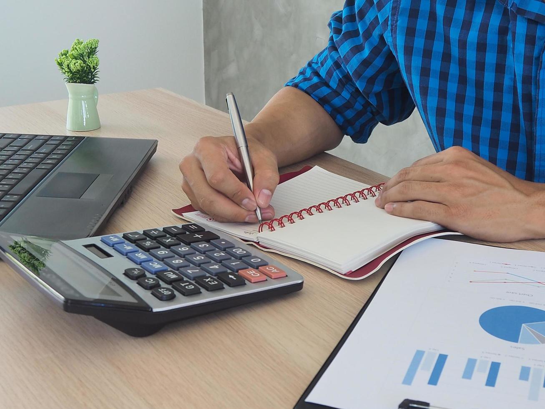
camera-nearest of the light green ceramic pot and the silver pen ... The silver pen
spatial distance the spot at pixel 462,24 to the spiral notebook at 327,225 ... 32.8 centimeters
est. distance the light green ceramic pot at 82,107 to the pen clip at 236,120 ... 31.9 centimeters
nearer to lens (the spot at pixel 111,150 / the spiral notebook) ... The spiral notebook
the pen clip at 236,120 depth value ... 92.1 centimeters
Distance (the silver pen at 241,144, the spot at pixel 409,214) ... 18.5 centimeters
